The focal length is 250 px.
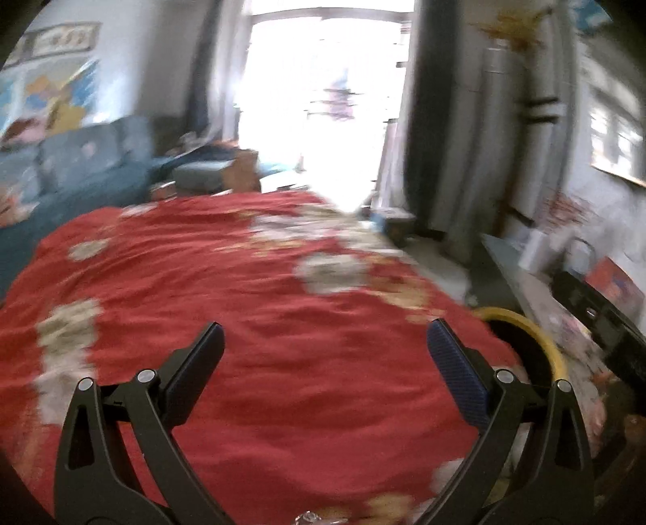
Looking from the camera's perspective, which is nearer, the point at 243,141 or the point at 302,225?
the point at 302,225

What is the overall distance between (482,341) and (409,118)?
1.846 metres

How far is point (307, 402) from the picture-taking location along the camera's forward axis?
0.197 metres

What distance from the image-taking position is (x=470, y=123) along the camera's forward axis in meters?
1.563

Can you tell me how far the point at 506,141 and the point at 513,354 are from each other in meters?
1.791

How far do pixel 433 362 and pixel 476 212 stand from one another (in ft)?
5.769

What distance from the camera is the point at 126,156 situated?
5.810 feet

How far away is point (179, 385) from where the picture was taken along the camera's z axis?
0.211 ft

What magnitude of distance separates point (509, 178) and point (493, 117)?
0.482 metres

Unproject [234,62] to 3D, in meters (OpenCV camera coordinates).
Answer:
(-0.955, -2.091, 1.944)

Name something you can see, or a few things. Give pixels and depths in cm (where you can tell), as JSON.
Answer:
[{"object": "yellow-rimmed black bin", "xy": [533, 343]}, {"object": "red flowered cloth", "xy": [242, 303], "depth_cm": 29.8}, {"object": "bright glass door", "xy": [323, 101]}, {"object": "blue sofa", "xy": [81, 170]}, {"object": "small shiny clear scrap", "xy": [309, 517]}]

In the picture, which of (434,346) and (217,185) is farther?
(217,185)

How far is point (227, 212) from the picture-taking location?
0.527 m

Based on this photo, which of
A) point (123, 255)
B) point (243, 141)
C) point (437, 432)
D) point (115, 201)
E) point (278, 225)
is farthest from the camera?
point (243, 141)

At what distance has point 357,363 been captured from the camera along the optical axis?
0.800 ft

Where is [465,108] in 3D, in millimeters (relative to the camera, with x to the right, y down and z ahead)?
(1171, -1218, 1527)

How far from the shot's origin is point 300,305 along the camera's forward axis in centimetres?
31.2

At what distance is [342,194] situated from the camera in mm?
1467
